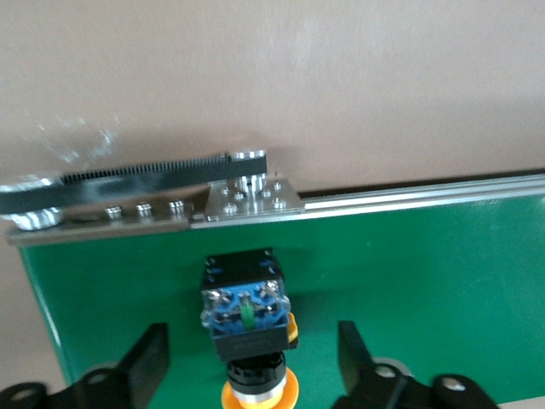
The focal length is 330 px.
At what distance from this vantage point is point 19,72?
182 mm

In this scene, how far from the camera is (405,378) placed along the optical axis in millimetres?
106

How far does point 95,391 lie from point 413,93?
230 millimetres

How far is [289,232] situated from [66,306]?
114 mm

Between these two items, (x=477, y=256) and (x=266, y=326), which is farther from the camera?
(x=477, y=256)

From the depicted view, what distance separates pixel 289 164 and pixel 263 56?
0.07m

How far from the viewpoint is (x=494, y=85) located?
224 mm

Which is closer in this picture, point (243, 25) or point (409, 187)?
point (243, 25)

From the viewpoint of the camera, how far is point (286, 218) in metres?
0.16

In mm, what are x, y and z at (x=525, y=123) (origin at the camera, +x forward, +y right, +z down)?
(236, 181, -61)

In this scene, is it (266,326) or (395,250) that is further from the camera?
(395,250)

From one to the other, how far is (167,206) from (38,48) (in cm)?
11.6

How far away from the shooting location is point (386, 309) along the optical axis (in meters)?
0.18

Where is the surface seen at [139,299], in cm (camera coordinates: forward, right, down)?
(16.2, -6.7, 4.5)

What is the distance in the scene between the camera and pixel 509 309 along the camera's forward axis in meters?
0.20

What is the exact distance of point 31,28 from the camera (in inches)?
6.94

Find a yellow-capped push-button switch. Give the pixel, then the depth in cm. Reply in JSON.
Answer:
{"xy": [248, 320], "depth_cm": 13.9}

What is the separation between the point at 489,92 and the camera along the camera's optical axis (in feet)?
0.74
